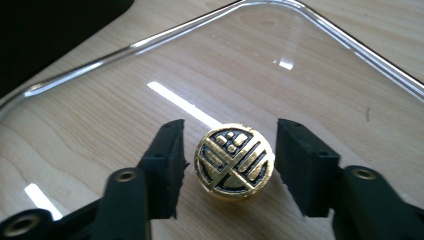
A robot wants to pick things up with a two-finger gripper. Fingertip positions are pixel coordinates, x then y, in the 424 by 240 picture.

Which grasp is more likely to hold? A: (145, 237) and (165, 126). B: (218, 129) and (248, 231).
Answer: B

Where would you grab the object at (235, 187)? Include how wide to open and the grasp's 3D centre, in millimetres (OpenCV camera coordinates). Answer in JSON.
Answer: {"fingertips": [[179, 171], [289, 178]], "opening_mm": 55, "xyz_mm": [11, 28, 109]}

